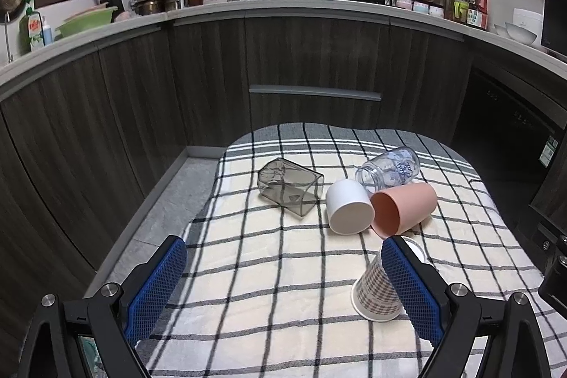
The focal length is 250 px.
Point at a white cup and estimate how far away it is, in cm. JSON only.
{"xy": [348, 208], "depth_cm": 33.6}
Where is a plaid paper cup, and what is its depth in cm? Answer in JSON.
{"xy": [377, 293], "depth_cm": 23.1}
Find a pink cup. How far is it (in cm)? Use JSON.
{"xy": [403, 210], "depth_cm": 32.0}
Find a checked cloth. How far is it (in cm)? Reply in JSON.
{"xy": [271, 283], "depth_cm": 30.1}
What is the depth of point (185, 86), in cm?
112.4
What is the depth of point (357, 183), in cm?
37.4
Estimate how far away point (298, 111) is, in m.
1.131
